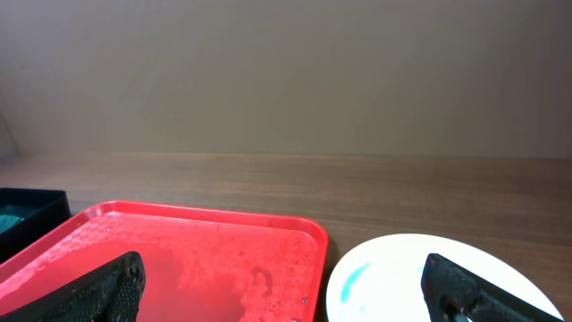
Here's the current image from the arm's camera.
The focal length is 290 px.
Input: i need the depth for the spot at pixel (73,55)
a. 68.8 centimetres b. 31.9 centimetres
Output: a.
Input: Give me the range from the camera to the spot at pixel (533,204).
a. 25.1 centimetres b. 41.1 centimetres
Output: b.
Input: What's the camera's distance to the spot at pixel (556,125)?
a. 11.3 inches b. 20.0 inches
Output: b.
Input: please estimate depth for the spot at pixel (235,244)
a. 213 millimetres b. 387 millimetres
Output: b.
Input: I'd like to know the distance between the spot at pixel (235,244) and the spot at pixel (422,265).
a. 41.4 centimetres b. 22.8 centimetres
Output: b.
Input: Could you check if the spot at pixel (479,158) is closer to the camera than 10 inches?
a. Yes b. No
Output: b.
